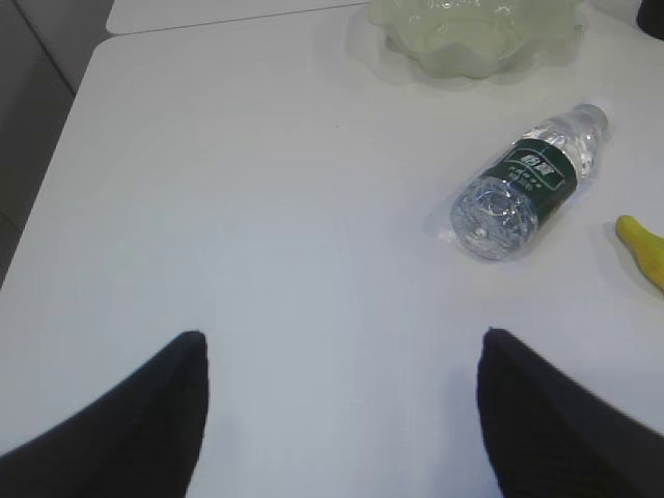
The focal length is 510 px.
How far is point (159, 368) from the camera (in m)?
0.097
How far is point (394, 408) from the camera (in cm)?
33.9
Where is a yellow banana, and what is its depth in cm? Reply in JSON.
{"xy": [646, 246], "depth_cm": 37.0}
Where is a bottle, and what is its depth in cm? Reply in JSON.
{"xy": [501, 210], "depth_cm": 36.6}
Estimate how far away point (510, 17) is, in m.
0.587
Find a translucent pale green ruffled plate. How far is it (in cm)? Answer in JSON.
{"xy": [467, 28], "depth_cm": 59.3}
